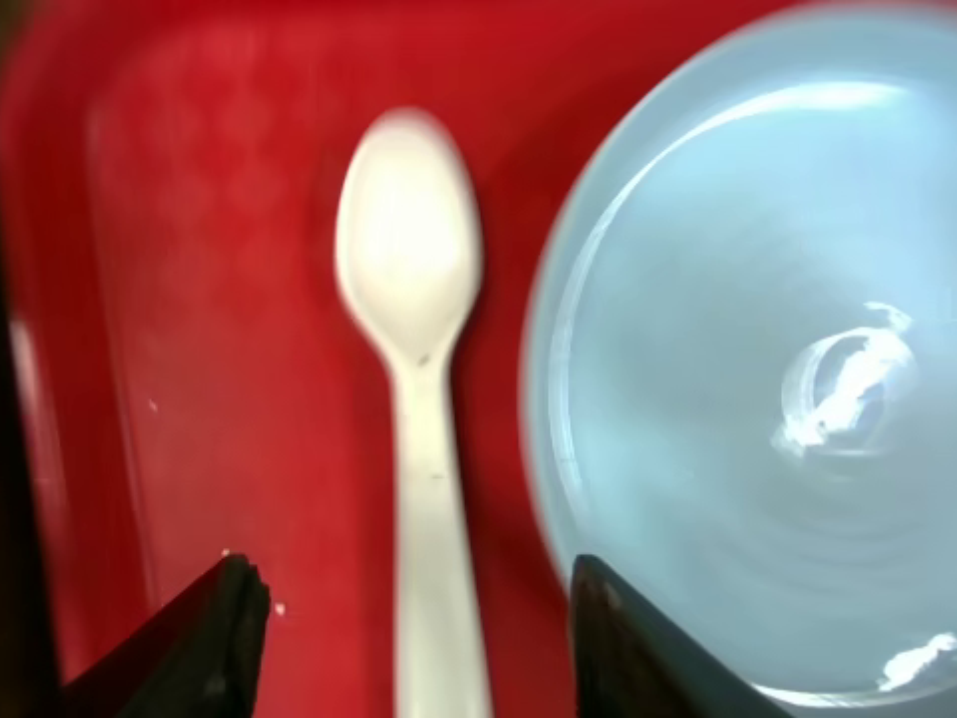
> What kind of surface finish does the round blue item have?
Smooth and glossy, with bright reflections
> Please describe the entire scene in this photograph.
A white spoon lies on a red tray, with its bowl pointing toward the top of the image. To its right is a round, glossy, light blue dish that extends beyond the edge of the frame. Two dark gripper fingers are visible along the bottom of the view.
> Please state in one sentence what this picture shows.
The picture shows a close view, past two dark gripper fingers, of a white spoon beside a light blue dish on a red surface with raised edges.
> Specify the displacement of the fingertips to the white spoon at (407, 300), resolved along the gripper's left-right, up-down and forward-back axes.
Head 0.2 cm to the left, 1.4 cm up and 8.1 cm forward.
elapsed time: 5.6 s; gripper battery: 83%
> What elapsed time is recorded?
5.6 s
